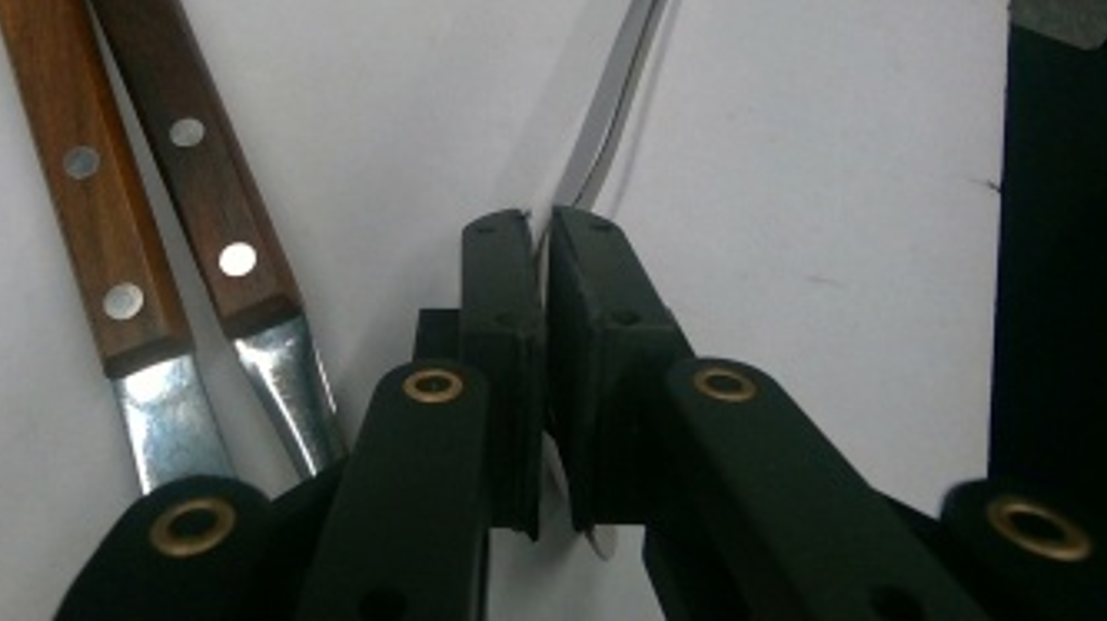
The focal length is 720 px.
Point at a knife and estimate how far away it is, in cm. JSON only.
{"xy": [207, 174], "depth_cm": 12.3}
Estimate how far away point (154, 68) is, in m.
0.131
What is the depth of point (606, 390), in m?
0.078
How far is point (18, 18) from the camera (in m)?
0.135
